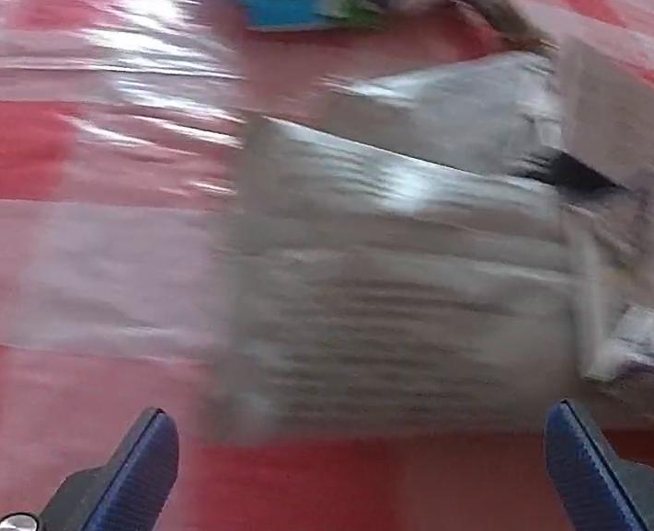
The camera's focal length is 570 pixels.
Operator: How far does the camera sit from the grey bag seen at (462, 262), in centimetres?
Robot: 14.7 cm
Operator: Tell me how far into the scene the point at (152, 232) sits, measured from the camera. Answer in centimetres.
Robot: 17.9 cm
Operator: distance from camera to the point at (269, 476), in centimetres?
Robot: 14.1 cm
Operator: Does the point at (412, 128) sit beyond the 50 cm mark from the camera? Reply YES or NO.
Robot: NO
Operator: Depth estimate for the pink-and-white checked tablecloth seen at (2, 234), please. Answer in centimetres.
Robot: 16.8 cm
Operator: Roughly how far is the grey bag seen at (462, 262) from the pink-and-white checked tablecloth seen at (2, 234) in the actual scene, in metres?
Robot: 0.147 m
